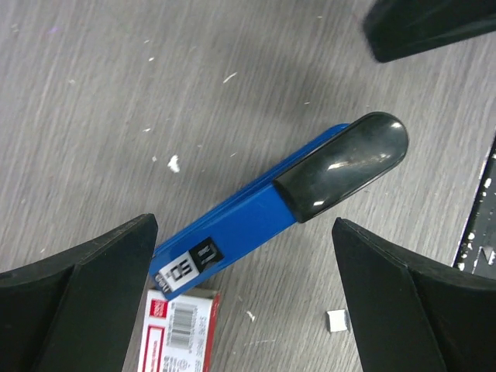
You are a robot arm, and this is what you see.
finger-to-red-and-white cardboard box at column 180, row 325 gap	3.0 inches
side shift to align with the blue stapler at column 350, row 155	1.9 inches to the right
axial distance tip to the blue stapler	0.5 inches
